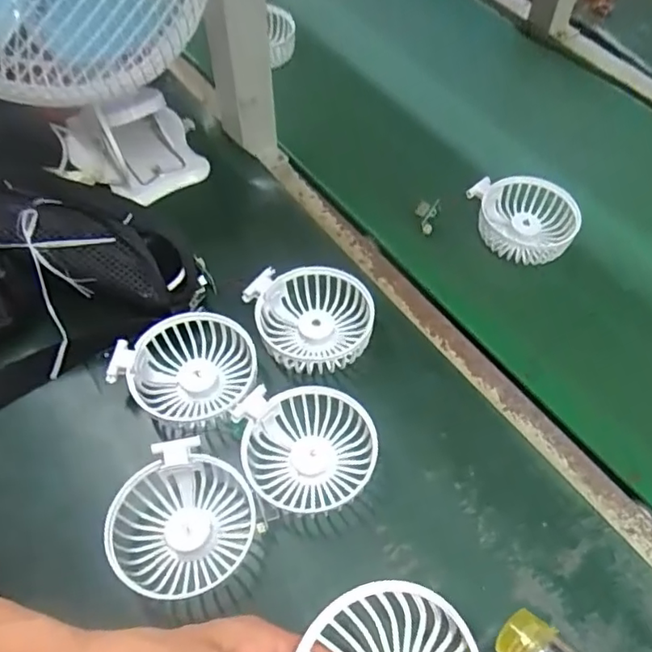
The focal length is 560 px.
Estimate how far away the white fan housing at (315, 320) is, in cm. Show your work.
Edge pixels: (243, 301), (374, 301)
Physical size ≈ 10.3 cm
Apparent size = 374 − 243 = 131 px
Depth = focal length × physical size ÷ apparent size = 560 × 10.3 ÷ 131 = 44.0 cm
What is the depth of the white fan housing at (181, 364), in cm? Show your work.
Edge pixels: (106, 373), (258, 373)
Physical size ≈ 11.3 cm
Apparent size = 258 − 106 = 152 px
Depth = focal length × physical size ÷ apparent size = 560 × 11.3 ÷ 152 = 41.6 cm
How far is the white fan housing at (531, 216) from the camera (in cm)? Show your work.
Edge pixels: (477, 221), (582, 221)
Physical size ≈ 9.7 cm
Apparent size = 582 − 477 = 105 px
Depth = focal length × physical size ÷ apparent size = 560 × 9.7 ÷ 105 = 51.7 cm
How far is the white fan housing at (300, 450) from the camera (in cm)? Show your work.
Edge pixels: (239, 450), (378, 450)
Physical size ≈ 9.6 cm
Apparent size = 378 − 239 = 139 px
Depth = focal length × physical size ÷ apparent size = 560 × 9.6 ÷ 139 = 38.7 cm
